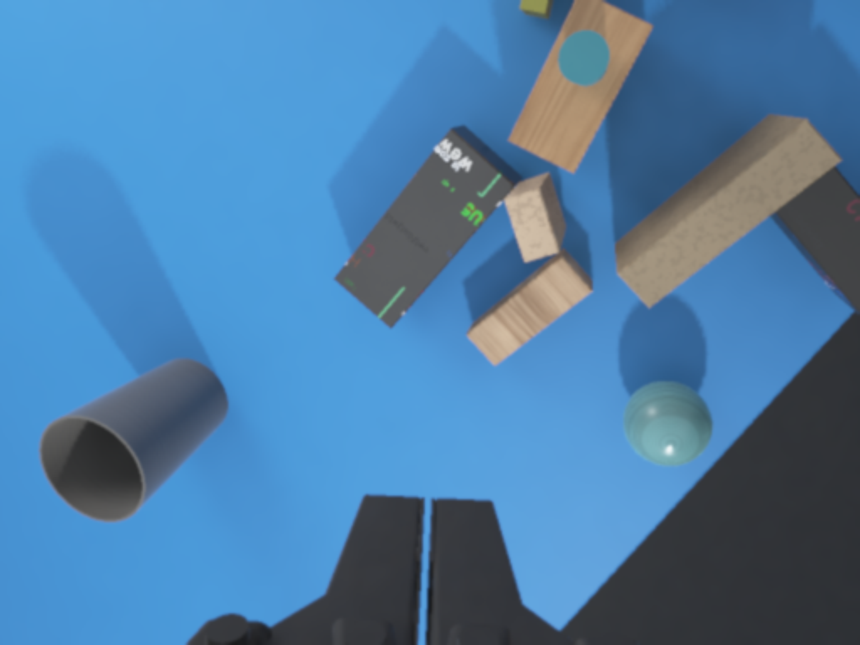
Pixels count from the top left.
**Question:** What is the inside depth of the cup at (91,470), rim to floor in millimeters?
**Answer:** ~82 millimetres

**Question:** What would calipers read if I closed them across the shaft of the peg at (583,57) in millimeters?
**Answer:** ~16 millimetres

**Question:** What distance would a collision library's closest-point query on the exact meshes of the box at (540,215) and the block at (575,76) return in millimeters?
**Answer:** ~10 millimetres

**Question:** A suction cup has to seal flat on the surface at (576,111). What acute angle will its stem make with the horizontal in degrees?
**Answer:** ~90 deg

